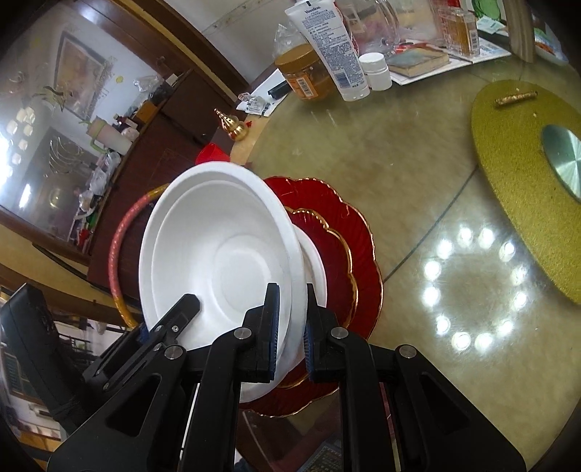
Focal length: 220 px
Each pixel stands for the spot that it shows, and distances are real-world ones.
### Give me the direct distance from the spot at pixel (226, 241) to the spot at pixel (208, 270).
My estimate is 0.032 m.

### So which is further, the spot at pixel (121, 285) or the spot at pixel (182, 239)?
I'd go with the spot at pixel (121, 285).

### Between the spot at pixel (208, 270) and the spot at pixel (206, 97), what's closest to the camera?
Looks like the spot at pixel (208, 270).

### Looking at this photo, what's the depth of the spot at pixel (226, 241)?
Maybe 0.181 m.

### Estimate how far from the lens the spot at pixel (246, 281) is.
0.172 m or so.

### Distance of the spot at pixel (212, 97) relative to the spot at pixel (121, 285)?
1.201 m or so.

### camera to the spot at pixel (212, 97) distance pls
1.166 m.

